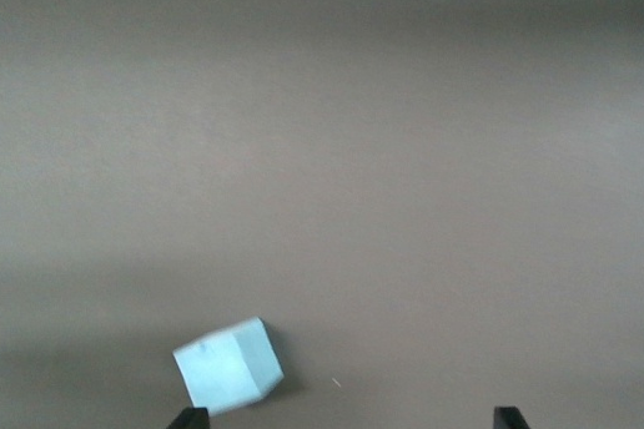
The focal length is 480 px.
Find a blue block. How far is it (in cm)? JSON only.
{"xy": [230, 369], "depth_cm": 40.5}
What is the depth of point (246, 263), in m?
0.457
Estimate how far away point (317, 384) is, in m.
0.461
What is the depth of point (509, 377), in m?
0.442
